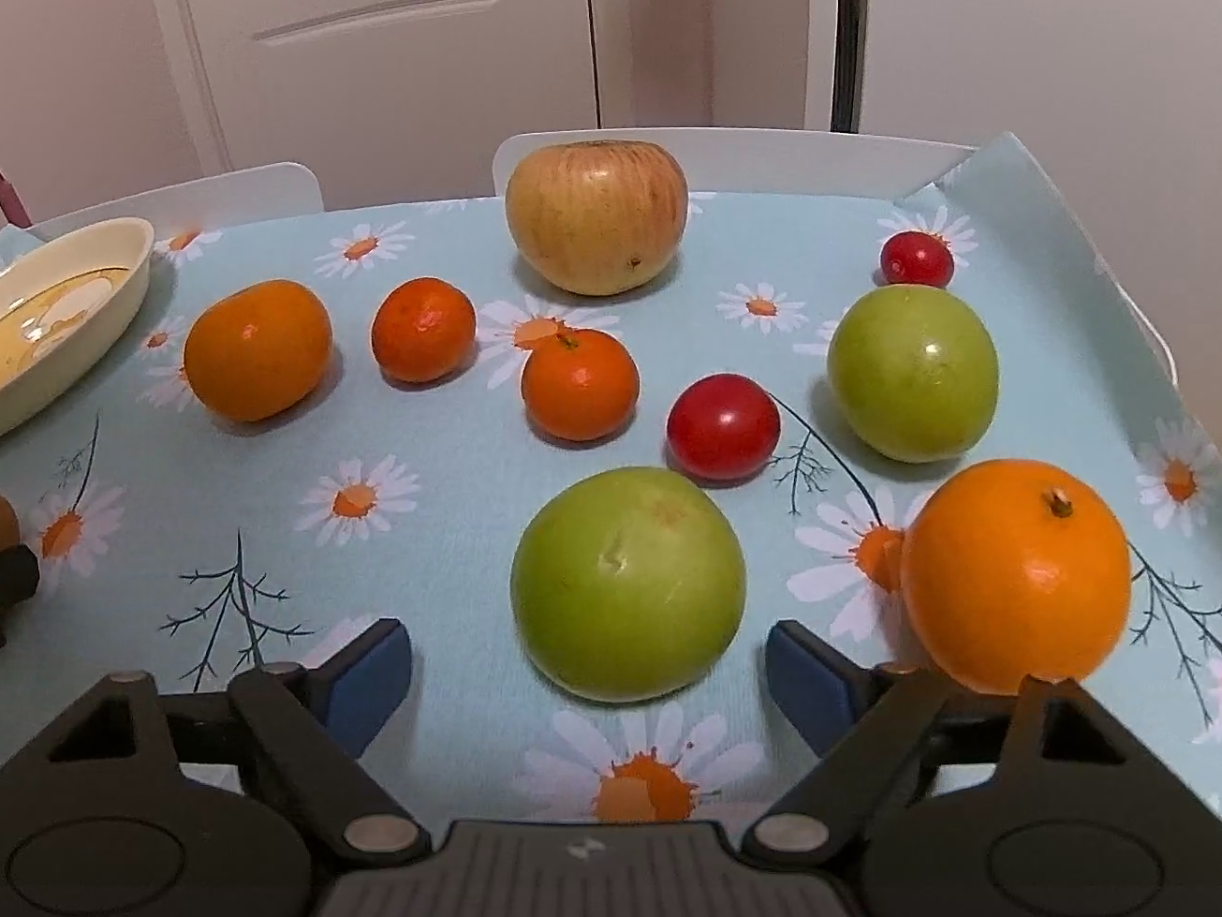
Since the large green fruit at (626, 583) won't move, the orange at (1015, 580) must go to the left in the image to meet it.
Moving the orange at (1015, 580) over to the apple requires a horizontal shift in the frame to the left.
The way the apple must go, vertically in the frame, to land at the large green fruit at (626, 583) is down.
the depth move for the apple to reach the large green fruit at (626, 583), relative to the camera, is closer
the depth move for the apple to reach the orange at (1015, 580), relative to the camera, is closer
